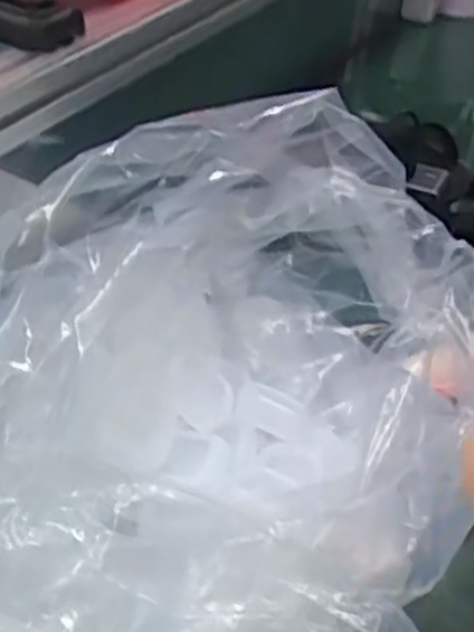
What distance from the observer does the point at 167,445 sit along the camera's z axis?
0.468m

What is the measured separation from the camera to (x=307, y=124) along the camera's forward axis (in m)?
0.523

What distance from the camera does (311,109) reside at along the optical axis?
0.512 meters

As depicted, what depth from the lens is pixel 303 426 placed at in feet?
1.669

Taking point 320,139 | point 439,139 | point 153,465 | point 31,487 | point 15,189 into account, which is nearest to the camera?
point 31,487

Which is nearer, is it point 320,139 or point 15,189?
point 320,139

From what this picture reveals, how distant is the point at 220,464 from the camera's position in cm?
46.8

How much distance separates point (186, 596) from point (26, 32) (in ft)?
1.231

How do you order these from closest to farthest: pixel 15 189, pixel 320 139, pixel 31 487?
pixel 31 487, pixel 320 139, pixel 15 189

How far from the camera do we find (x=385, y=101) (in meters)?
1.577

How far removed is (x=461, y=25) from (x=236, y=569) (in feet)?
4.179

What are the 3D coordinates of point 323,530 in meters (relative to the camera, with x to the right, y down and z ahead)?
(0.045, 0.112, 0.421)

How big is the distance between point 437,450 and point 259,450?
0.112 m

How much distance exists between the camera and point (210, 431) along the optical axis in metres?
0.479

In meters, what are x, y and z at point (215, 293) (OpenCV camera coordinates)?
(-0.018, -0.016, 0.634)

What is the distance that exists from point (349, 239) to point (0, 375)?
27.9 cm

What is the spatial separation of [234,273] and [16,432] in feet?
0.887

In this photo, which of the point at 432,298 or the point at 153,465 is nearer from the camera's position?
the point at 153,465

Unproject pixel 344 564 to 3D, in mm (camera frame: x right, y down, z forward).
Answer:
(54, 127, 411)

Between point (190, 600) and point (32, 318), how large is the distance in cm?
16.1

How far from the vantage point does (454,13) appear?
146.3cm

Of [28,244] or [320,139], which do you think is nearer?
[28,244]

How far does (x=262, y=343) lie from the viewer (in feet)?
1.917
